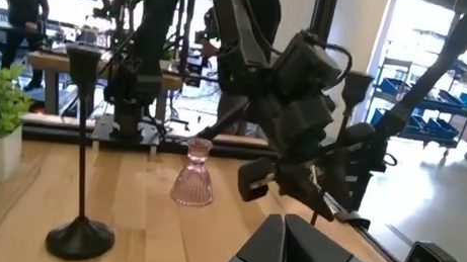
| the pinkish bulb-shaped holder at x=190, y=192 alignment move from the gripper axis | left by 11.1 cm, down by 14.4 cm |
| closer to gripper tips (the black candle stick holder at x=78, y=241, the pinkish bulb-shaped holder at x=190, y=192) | the black candle stick holder |
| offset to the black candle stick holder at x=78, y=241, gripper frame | left by 20.2 cm, down by 13.3 cm, forward by 21.0 cm |
